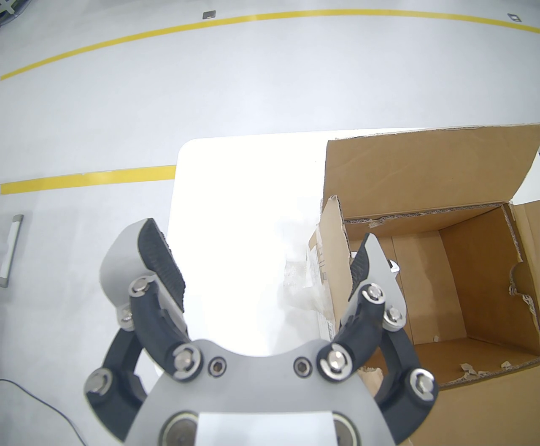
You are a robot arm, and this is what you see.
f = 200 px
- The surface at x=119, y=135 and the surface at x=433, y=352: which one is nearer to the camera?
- the surface at x=433, y=352
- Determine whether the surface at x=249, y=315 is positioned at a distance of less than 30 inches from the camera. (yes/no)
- yes
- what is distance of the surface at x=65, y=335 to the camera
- roughly 40.6 inches
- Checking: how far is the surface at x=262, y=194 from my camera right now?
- roughly 19.5 inches
